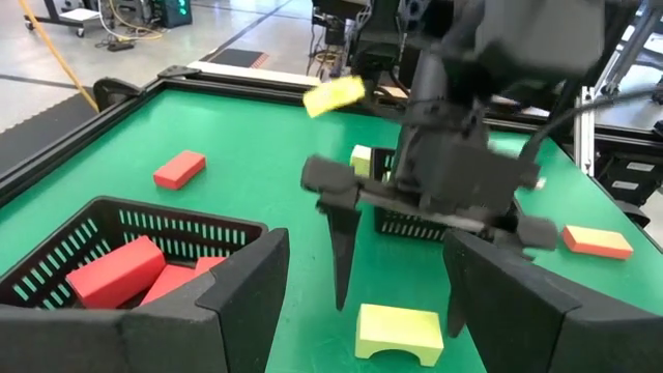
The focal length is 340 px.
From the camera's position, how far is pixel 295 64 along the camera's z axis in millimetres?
3304

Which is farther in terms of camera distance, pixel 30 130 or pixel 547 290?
pixel 30 130

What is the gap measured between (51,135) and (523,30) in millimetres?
2684

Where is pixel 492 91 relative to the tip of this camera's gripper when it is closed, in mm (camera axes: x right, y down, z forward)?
(76, -72, 71)

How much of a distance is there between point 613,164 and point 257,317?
0.793m

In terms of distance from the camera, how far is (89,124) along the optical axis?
0.468 metres

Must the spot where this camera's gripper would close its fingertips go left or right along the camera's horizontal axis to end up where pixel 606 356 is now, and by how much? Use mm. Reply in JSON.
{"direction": "right", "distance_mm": 30}

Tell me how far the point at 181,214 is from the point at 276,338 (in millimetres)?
132

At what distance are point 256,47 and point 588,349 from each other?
13.311 ft

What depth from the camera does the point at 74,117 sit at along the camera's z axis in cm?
226.1

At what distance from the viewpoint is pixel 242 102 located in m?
0.621

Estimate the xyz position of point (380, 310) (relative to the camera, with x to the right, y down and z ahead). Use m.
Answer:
(0.038, 0.098, 0.272)

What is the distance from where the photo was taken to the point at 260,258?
83mm

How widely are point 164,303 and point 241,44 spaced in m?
4.141

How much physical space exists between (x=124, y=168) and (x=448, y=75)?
0.407 metres

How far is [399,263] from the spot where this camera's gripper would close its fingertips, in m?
0.249

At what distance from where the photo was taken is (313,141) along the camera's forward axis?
1.741ft

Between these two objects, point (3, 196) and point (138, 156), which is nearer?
point (3, 196)

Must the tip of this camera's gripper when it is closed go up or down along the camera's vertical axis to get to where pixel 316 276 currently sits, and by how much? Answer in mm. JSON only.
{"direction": "down", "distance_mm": 64}

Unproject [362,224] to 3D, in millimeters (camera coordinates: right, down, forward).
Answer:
(32, 40, 387)

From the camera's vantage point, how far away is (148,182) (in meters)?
0.407

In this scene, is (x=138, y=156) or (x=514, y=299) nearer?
(x=514, y=299)

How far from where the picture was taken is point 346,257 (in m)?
0.241

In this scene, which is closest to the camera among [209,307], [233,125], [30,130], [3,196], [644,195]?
[209,307]

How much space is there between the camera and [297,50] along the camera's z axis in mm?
3676

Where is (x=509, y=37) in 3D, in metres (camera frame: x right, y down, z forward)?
(0.074, -0.064, 0.141)

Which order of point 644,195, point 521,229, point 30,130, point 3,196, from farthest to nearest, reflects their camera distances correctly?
point 30,130 → point 644,195 → point 3,196 → point 521,229
